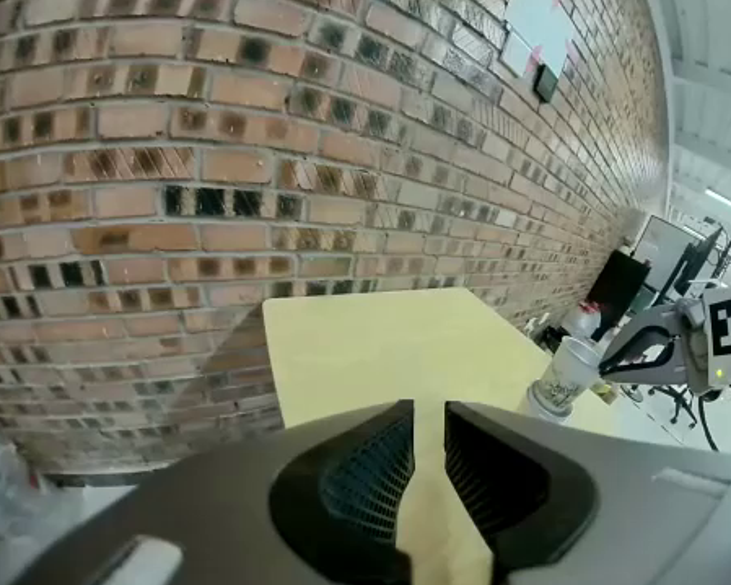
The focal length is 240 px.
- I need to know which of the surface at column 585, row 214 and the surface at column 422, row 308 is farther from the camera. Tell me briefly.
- The surface at column 585, row 214, I'd say.
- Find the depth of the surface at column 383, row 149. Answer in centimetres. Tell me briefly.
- Maybe 43.6 cm.
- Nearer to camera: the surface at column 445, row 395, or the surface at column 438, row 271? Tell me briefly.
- The surface at column 445, row 395 is closer to the camera.
